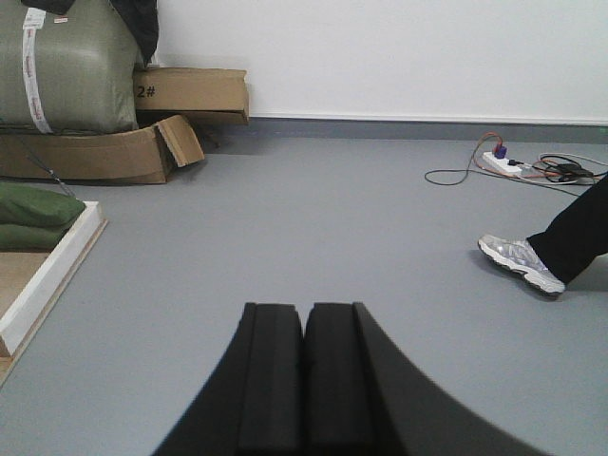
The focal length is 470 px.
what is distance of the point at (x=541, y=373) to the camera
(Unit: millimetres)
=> 1223 mm or so.
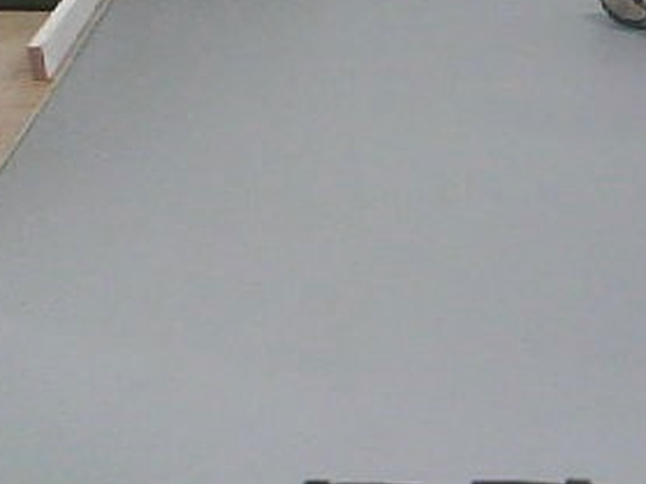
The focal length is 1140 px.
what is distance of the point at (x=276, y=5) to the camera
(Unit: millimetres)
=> 3064 mm or so.
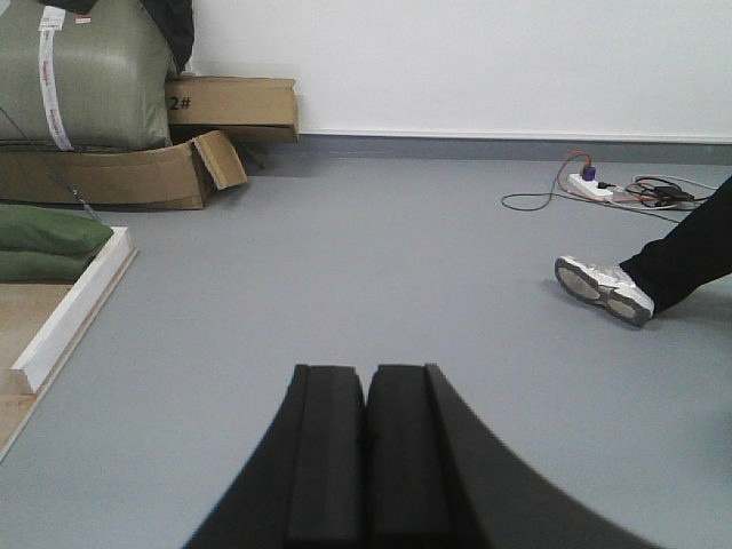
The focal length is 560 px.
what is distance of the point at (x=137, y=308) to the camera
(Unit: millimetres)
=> 1629 mm or so.
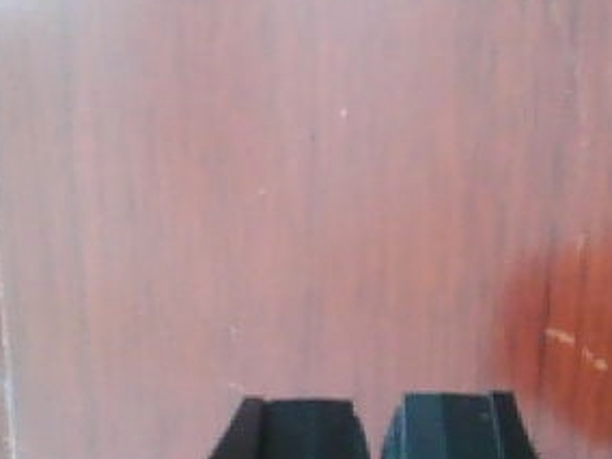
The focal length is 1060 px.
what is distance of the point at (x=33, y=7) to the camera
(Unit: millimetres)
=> 221 mm or so.
